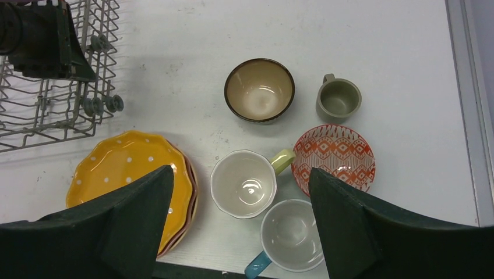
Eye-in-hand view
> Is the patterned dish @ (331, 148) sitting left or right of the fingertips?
right
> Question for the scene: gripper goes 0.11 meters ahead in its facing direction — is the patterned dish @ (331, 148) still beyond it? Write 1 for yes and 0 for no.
1
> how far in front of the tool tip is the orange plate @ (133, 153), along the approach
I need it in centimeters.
16 centimeters
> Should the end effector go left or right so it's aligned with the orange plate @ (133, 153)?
left
